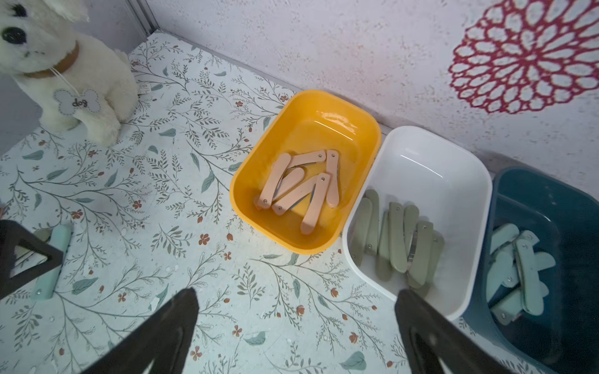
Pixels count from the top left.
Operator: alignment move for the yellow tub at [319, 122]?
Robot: 1.6 inches right; 0.1 inches up
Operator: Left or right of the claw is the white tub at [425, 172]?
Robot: right
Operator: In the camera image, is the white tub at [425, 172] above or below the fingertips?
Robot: above
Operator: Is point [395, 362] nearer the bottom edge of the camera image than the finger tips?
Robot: yes
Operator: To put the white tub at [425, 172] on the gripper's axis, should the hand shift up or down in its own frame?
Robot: down
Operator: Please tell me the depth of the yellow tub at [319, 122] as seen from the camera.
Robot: 16.3 inches
